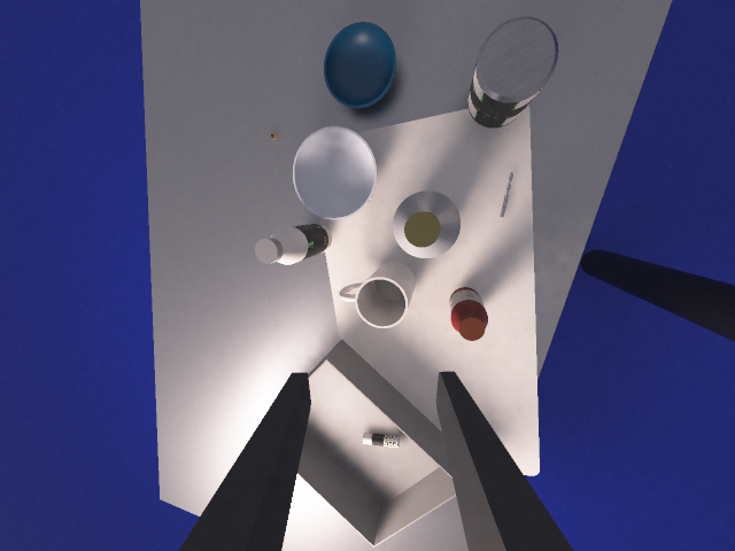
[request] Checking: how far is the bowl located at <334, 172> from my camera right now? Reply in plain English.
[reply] I'd estimate 45.9cm.
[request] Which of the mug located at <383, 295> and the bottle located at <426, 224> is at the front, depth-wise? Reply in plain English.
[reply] Pretty sure it's the bottle.
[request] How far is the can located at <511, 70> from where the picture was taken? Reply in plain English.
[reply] 28.8cm or so.
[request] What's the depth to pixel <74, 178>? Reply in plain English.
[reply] About 144.2cm.
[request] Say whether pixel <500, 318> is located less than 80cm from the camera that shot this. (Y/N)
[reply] Y.
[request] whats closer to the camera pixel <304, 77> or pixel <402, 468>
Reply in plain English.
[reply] Pixel <304, 77> sits closer.
